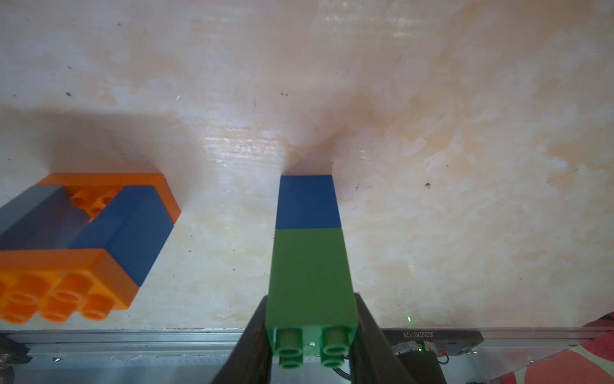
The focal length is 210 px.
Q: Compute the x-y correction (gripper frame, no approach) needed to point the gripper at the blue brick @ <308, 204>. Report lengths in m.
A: 0.001 metres left and 0.031 metres up
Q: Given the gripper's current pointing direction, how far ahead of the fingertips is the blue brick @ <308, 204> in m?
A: 0.031 metres
